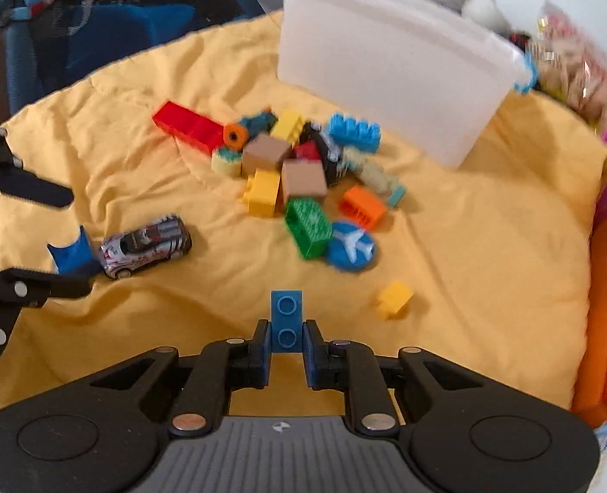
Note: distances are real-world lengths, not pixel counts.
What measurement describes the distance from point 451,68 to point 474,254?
0.166 metres

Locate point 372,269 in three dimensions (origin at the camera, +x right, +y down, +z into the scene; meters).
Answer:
(0.048, 0.016, 0.224)

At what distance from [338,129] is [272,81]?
5.31 inches

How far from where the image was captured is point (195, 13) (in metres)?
0.546

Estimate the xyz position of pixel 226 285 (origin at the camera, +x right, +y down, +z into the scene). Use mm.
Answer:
(-49, 25, 198)

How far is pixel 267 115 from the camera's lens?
26.4 centimetres

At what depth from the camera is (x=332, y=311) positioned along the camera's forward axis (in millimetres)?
200

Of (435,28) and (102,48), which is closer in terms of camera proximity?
(435,28)

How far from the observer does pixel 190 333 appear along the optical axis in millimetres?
175

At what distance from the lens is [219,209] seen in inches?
9.01

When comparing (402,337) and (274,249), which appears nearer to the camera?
(402,337)

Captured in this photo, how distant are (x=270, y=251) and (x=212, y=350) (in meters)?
0.132

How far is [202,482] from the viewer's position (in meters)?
0.038

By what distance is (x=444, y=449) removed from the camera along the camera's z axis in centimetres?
4.7

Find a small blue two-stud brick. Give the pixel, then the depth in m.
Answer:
(287, 319), 0.133 m

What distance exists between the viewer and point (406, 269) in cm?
22.9

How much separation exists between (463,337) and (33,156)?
1.311 feet

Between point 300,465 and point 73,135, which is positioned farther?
point 73,135
